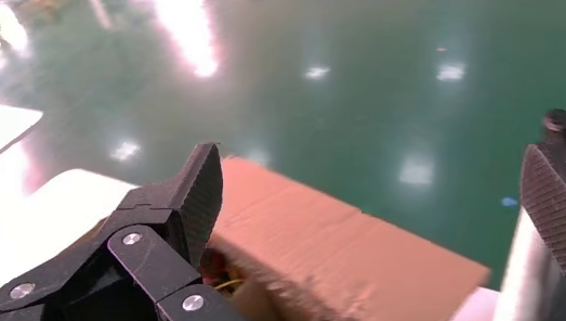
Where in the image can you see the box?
(332, 246)
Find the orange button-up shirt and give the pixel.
not found
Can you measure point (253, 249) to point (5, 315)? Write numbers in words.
forty-two centimetres
